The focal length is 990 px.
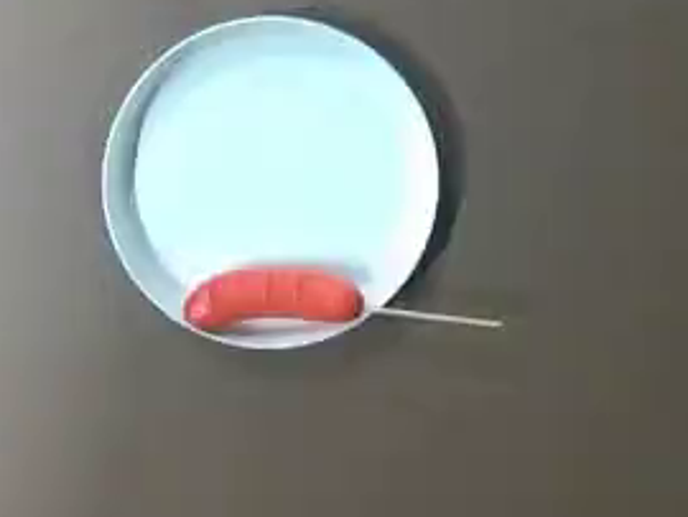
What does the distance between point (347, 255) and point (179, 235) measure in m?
0.096

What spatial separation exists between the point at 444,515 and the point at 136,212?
0.842ft

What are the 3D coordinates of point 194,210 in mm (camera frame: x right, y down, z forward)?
(-84, -27, 553)

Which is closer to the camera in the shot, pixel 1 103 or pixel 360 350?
pixel 1 103

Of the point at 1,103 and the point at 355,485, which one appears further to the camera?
the point at 355,485

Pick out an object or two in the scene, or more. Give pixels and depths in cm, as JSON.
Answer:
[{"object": "sausages", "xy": [273, 304], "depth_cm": 54.2}]

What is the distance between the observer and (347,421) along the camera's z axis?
59.1 cm

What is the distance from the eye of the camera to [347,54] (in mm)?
535

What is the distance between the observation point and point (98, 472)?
58.3 cm

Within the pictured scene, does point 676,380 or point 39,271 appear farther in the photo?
point 676,380

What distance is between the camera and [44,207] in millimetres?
547

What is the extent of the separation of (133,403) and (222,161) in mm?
154

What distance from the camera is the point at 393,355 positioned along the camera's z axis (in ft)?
1.919

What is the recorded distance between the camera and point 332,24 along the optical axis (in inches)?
21.34

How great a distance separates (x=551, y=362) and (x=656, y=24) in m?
0.196

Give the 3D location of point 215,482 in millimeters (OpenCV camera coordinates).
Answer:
(-78, 134, 591)

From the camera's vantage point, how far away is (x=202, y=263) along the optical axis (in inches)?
22.02

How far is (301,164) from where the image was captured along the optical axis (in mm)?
553
